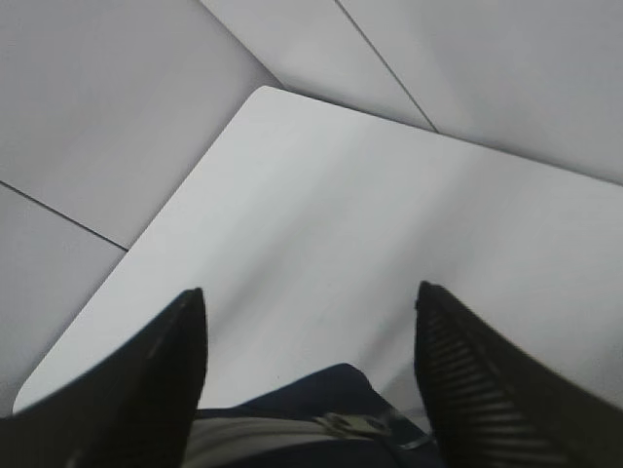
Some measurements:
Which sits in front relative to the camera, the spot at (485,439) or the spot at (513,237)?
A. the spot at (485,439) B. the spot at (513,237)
A.
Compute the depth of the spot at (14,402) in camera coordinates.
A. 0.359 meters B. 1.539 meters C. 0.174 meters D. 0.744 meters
D.
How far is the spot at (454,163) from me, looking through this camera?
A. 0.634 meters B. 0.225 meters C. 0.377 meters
C.
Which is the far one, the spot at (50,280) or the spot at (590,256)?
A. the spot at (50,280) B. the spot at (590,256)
A.
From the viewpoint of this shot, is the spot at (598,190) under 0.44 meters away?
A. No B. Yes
B.
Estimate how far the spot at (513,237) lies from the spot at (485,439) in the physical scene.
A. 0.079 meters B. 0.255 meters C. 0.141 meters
B.
